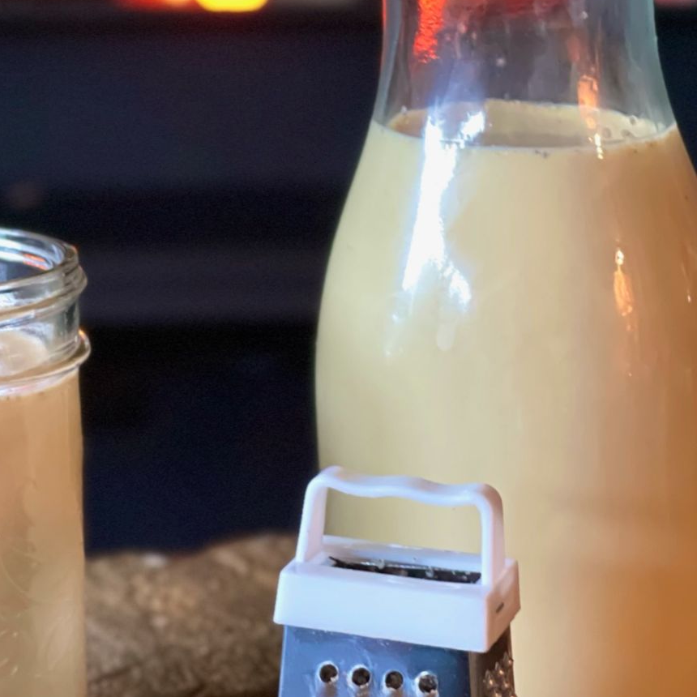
Looking through the camera, the white grater handle near column 404, row 493 is about 50.8 centimetres away.
The spot at pixel column 122, row 688 has a depth from the camera of 64.2 centimetres.
The distance from the camera to the spot at pixel column 647, row 208 is 57.1 centimetres.
Looking through the camera, the spot at pixel column 687, row 694 is about 58.3 centimetres away.
The spot at pixel column 646, row 366 appears at a camera distance of 56.5 centimetres.
In the real scene, the spot at pixel column 122, row 688 and the white grater handle near column 404, row 493 are separated by 15.7 centimetres, point to point.
